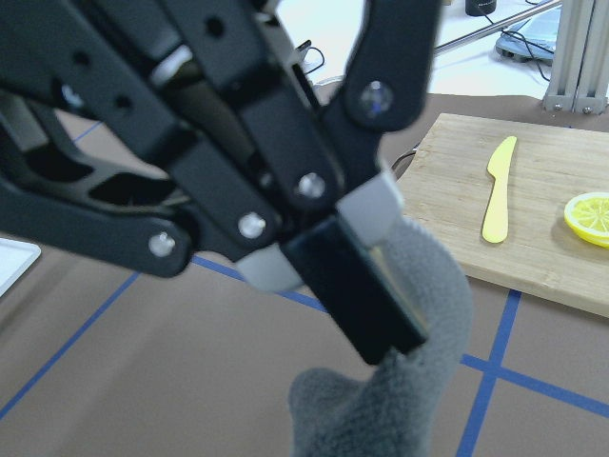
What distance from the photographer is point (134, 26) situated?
0.087 m

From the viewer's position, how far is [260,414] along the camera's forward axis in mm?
370

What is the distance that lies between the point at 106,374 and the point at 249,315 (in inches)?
6.02

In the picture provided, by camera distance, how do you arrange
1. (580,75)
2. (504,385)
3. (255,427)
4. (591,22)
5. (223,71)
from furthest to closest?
(580,75)
(591,22)
(255,427)
(504,385)
(223,71)

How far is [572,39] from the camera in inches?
19.72

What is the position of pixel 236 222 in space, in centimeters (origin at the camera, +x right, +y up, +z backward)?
(-1.7, 0.1, -10.6)

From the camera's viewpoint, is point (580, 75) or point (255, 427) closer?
point (255, 427)

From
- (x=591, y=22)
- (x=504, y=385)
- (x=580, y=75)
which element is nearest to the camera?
(x=504, y=385)

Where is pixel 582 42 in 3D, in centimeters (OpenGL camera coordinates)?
(31.4, 20.9, -49.6)

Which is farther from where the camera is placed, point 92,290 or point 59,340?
point 92,290

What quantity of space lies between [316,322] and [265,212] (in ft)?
1.086

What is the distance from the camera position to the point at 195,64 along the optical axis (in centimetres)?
9.3

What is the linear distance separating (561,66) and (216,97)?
566 millimetres

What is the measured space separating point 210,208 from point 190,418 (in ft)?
1.101

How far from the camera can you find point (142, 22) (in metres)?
0.087

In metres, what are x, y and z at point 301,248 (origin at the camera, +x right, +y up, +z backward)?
(-0.001, -0.005, -0.112)

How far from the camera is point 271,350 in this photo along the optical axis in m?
0.411

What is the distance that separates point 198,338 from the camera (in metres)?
0.442

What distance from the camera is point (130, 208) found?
10.9 centimetres

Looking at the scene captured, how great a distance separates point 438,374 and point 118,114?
0.112m

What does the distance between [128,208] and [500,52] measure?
1012mm

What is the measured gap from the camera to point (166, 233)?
108 millimetres

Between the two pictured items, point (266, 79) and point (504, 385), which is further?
point (504, 385)
